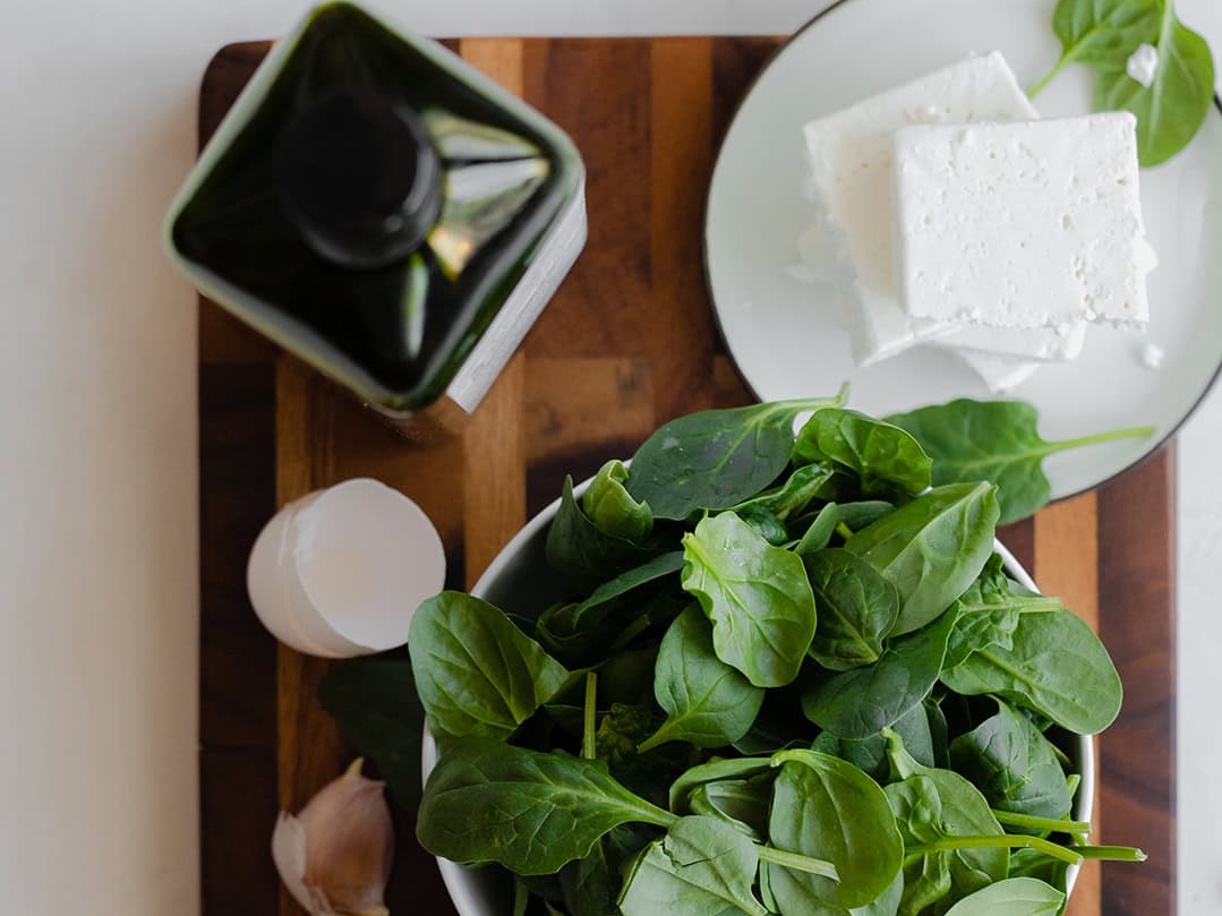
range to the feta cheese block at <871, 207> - 59.5cm
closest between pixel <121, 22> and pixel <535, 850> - pixel <535, 850>
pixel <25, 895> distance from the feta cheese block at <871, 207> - 31.5cm
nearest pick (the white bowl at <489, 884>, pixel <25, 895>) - the white bowl at <489, 884>
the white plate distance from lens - 61.1cm
